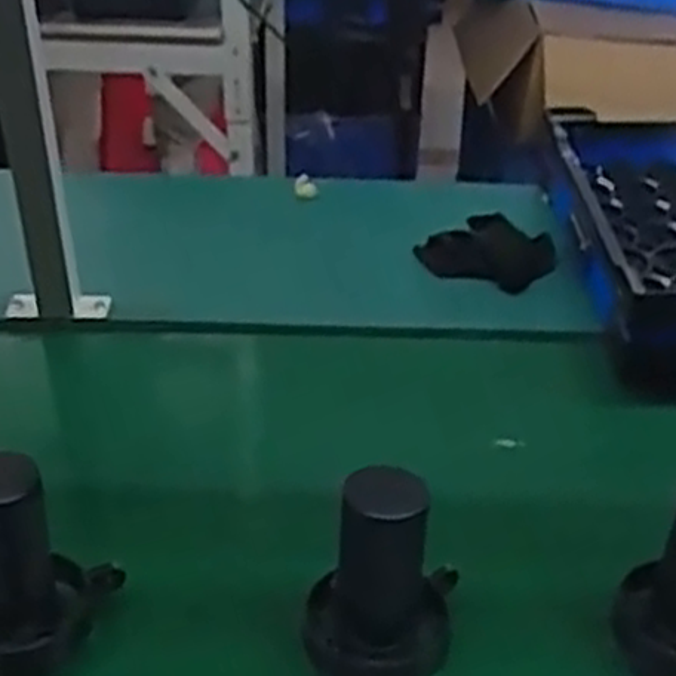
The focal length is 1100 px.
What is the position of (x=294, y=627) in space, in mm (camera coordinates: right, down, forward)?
(-32, 211, 787)

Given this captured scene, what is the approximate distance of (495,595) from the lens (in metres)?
0.853

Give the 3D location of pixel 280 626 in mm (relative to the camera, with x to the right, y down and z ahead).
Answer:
(-42, 212, 794)

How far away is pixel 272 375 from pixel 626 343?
0.654 m

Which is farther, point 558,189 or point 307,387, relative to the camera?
point 307,387

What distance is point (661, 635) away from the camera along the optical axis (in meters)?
0.749

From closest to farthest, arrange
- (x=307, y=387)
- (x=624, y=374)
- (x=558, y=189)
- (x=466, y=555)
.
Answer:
(x=466, y=555), (x=624, y=374), (x=558, y=189), (x=307, y=387)

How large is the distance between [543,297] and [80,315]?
1.659 feet

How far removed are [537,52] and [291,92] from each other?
631mm

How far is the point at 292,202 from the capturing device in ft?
4.839

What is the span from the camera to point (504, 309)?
1281 mm

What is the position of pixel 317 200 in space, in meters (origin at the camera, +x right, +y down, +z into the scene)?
(-0.026, -0.179, 1.459)

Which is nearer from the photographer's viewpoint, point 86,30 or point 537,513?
point 537,513

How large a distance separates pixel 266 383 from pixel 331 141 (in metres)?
1.440

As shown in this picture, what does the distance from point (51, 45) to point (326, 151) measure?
1181mm

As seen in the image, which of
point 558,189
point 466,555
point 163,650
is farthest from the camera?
point 558,189

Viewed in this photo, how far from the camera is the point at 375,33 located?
263.3cm

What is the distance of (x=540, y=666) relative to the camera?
82.9 cm

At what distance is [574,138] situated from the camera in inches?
55.62

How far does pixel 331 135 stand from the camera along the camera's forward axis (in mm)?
2889

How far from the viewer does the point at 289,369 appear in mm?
1566

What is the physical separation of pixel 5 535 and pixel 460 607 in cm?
34.6

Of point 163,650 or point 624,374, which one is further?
point 624,374
